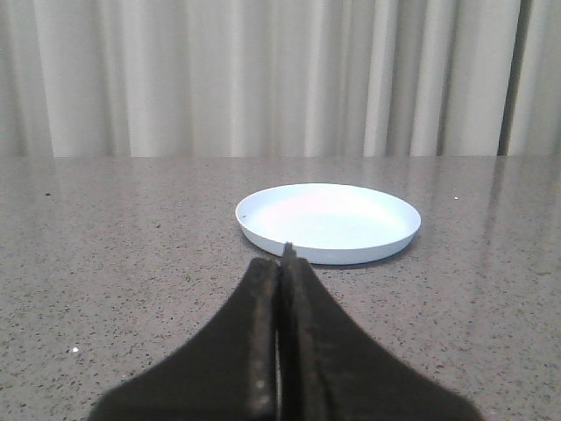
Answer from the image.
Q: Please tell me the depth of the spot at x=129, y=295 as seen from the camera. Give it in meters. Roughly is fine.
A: 0.32 meters.
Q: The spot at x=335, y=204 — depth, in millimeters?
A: 508 millimeters.
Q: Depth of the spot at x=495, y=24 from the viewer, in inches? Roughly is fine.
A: 29 inches.
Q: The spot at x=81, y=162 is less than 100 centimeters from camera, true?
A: Yep.
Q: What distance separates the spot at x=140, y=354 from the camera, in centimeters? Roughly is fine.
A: 26 centimeters.
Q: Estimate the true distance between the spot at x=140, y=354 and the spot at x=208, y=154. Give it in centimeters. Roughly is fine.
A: 54 centimeters.
